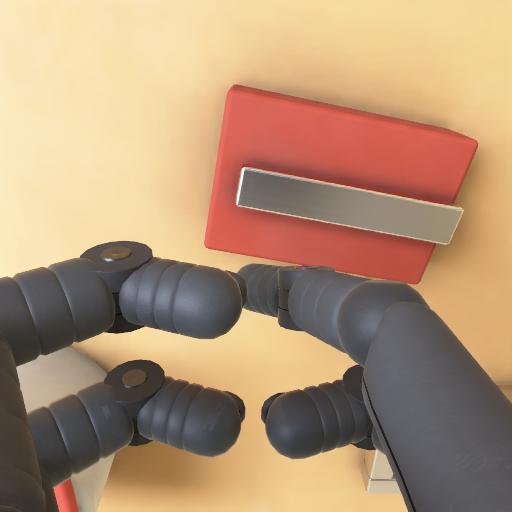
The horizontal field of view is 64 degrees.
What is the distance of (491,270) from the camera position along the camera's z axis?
26.0 cm

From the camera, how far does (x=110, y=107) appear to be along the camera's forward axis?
0.709ft

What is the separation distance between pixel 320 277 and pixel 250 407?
0.787 feet

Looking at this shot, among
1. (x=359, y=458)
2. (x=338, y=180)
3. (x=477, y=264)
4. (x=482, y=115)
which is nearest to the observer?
(x=338, y=180)

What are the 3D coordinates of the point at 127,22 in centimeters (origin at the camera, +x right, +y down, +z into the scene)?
(-6.2, -11.3, 19.9)

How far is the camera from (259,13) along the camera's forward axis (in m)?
0.197

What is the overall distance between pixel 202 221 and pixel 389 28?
0.459ft

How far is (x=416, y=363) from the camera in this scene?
6.2cm

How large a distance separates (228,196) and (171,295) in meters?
0.123

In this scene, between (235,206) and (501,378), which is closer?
(235,206)

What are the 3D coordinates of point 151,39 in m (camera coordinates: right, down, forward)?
(-0.051, -0.107, 0.202)

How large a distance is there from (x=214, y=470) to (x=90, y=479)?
0.420ft

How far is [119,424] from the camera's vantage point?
10.1 cm

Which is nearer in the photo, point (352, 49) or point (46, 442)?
point (46, 442)

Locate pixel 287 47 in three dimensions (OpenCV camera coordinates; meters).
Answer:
(0.016, -0.104, 0.204)

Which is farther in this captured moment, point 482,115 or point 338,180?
point 482,115

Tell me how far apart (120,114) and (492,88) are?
0.195 metres

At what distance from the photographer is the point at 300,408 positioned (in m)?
0.102

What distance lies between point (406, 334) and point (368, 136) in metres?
0.142

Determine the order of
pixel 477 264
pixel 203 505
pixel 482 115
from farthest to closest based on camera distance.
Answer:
pixel 203 505, pixel 477 264, pixel 482 115

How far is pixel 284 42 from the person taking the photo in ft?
0.666

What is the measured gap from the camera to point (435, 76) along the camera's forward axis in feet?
0.689

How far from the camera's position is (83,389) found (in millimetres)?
106
